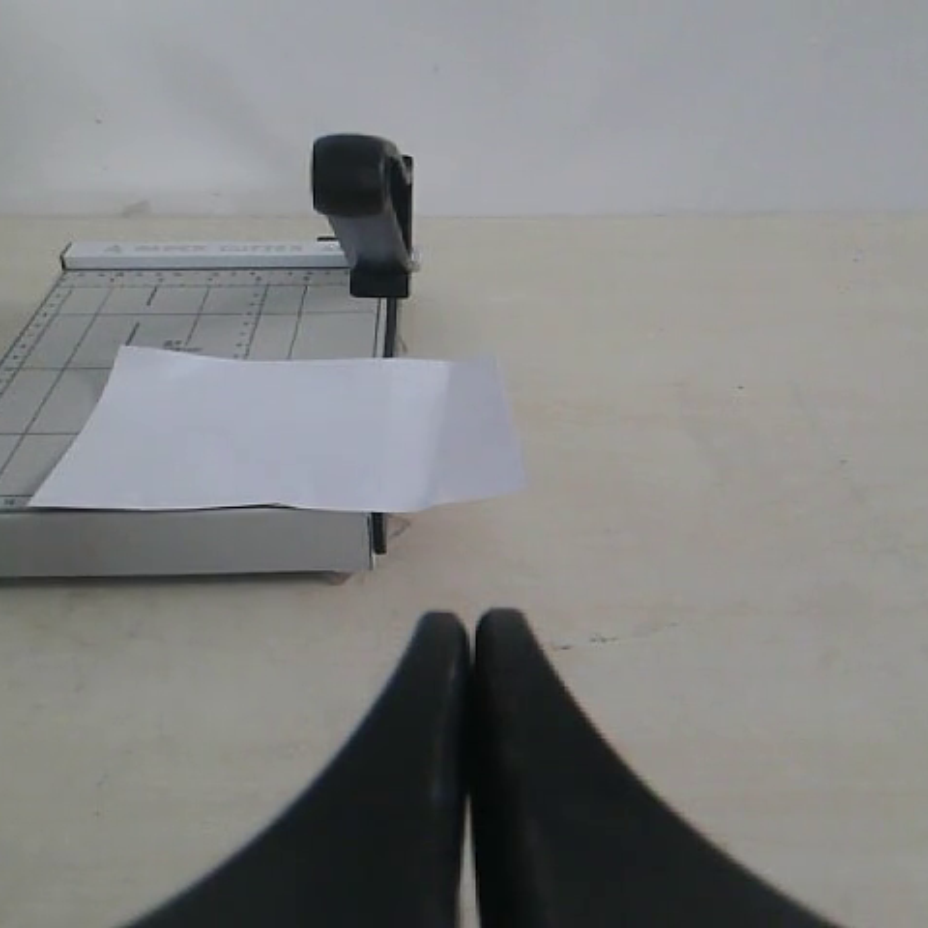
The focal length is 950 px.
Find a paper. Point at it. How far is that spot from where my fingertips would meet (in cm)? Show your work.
Where the fingertips would meet: pixel (472, 682), depth ≈ 12.1 cm
Paper: pixel (186, 430), depth ≈ 40.0 cm
Ahead = object depth − fingertip depth = 40.0 − 12.1 = 27.9 cm
Right of the fingertips ≈ -11.9 cm
Down from the fingertips ≈ -2.6 cm
Total distance = √(ahead² + right² + down²) = √(27.9² + (-11.9)² + (-2.6)²) = 30.4 cm
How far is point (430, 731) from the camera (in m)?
0.087
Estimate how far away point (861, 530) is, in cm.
40.7
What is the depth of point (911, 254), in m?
0.620
